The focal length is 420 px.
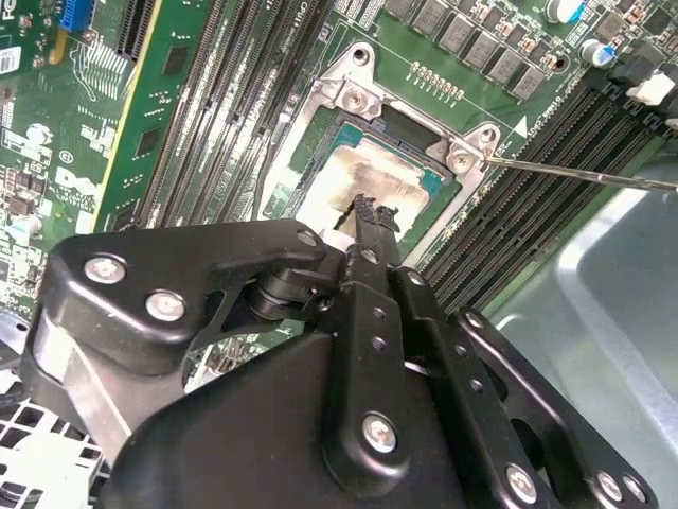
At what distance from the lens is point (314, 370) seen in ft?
0.249

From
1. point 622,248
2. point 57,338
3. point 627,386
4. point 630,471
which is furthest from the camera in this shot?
point 622,248

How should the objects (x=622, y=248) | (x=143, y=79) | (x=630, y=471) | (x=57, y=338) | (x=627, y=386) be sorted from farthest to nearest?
(x=622, y=248) → (x=627, y=386) → (x=143, y=79) → (x=630, y=471) → (x=57, y=338)

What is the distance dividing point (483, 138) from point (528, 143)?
18 millimetres

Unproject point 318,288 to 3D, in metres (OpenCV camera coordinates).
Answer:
(-0.005, 0.009, 0.109)

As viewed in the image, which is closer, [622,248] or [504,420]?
[504,420]

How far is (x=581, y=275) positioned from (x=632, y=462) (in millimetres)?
74

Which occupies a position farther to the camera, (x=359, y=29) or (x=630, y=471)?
(x=359, y=29)

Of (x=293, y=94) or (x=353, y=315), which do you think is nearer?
(x=353, y=315)

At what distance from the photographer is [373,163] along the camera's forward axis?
0.518ft

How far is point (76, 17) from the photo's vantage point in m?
0.130

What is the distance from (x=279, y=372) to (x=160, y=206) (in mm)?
124

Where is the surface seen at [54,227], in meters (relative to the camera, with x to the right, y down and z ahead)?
(-0.123, -0.011, 0.182)

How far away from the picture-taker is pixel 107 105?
0.152m

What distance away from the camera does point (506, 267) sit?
0.191 metres

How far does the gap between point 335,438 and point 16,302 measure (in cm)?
21.6

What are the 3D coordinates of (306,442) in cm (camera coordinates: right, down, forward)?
(-0.4, 2.8, 6.2)

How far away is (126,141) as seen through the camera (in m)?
0.129

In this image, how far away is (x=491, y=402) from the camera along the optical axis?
8.2 cm

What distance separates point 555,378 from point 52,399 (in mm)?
166

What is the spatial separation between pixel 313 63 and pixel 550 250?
0.424ft

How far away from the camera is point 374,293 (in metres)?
0.100

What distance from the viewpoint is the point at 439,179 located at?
6.43 inches
